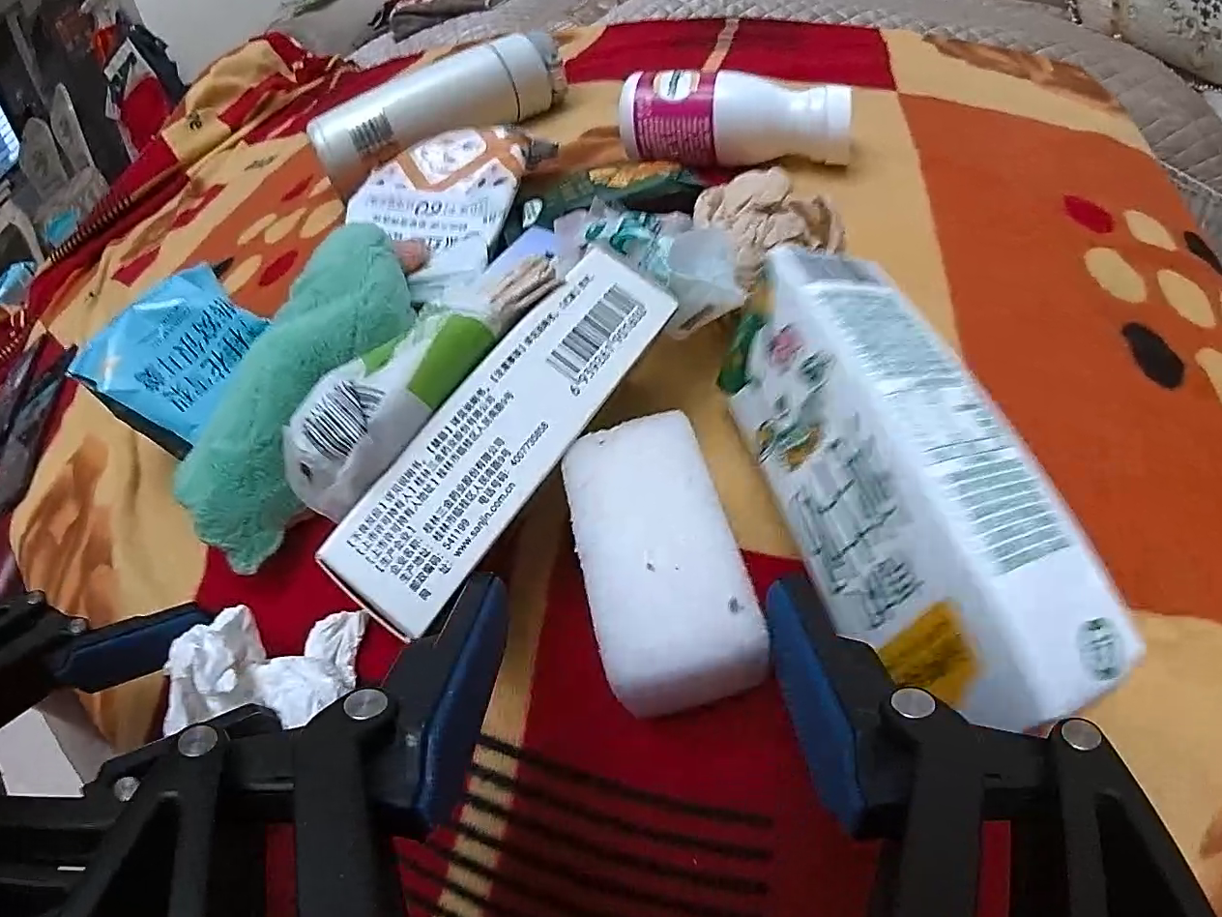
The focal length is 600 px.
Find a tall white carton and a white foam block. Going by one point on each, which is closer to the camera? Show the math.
Tall white carton: at (921, 495), depth ≈ 9.1 cm
White foam block: at (659, 543), depth ≈ 11.3 cm
Compare the depths: 9.1 < 11.3
Answer: tall white carton
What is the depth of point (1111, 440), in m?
0.14
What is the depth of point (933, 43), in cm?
37.0
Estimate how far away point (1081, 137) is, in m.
0.26
